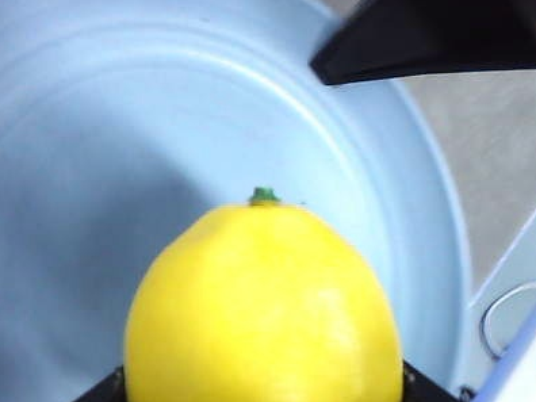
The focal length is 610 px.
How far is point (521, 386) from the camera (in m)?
0.349
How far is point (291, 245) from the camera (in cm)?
11.0
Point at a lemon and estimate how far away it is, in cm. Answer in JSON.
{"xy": [264, 386], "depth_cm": 9.9}
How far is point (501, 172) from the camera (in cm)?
39.1
